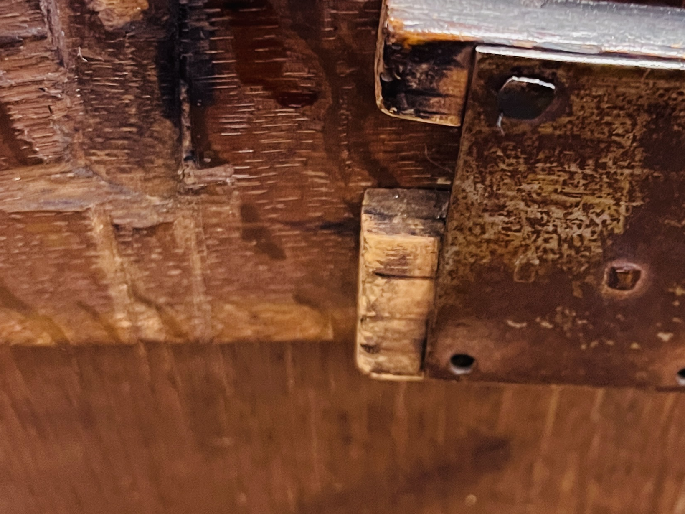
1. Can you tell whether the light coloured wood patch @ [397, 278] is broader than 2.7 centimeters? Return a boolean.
false
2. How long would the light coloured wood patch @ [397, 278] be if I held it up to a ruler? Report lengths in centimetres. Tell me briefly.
That's around 3.0 centimeters.
